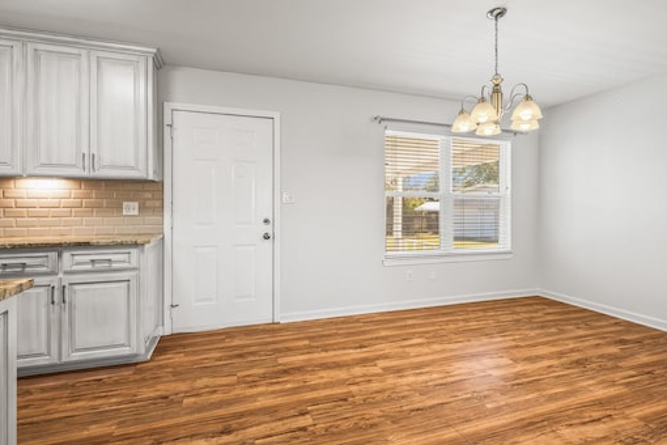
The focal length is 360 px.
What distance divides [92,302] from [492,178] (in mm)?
4531

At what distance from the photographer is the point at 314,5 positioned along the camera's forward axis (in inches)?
94.1

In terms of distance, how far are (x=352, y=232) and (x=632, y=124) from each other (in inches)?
126

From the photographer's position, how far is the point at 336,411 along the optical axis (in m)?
2.18

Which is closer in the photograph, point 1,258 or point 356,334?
point 1,258

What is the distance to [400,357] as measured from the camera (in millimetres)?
2921

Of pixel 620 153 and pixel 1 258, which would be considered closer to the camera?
pixel 1 258

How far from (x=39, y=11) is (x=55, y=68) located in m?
0.45

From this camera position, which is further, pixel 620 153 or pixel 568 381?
pixel 620 153

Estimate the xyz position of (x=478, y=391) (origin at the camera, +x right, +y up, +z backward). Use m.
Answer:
(0.94, -1.09, -2.38)

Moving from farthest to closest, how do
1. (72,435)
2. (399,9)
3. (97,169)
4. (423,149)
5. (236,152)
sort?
1. (423,149)
2. (236,152)
3. (97,169)
4. (399,9)
5. (72,435)

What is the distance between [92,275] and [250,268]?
138cm

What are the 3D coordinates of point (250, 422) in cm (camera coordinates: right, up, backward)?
(-46, -111, -209)

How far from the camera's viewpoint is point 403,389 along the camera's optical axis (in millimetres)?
2423

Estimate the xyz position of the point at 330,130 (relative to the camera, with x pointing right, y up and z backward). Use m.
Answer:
(-0.03, 1.02, -3.93)

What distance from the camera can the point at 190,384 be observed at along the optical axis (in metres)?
2.53

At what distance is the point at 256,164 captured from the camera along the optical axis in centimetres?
369

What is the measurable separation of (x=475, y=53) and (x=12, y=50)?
3686 mm

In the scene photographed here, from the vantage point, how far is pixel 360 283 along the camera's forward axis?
13.5 feet

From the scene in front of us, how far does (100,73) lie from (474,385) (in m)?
3.68

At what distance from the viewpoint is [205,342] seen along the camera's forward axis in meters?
3.30

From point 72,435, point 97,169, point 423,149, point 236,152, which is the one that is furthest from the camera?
point 423,149

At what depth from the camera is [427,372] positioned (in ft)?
8.73
